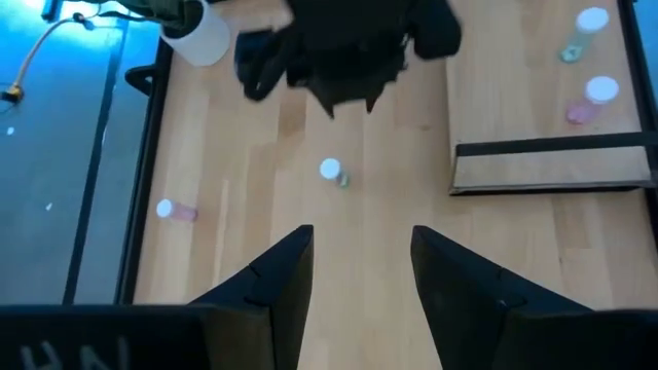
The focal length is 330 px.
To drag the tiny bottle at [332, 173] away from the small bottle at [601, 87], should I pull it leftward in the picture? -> yes
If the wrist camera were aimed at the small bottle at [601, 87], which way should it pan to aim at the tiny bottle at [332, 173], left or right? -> left
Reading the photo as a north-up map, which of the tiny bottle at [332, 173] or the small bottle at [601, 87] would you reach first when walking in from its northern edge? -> the small bottle
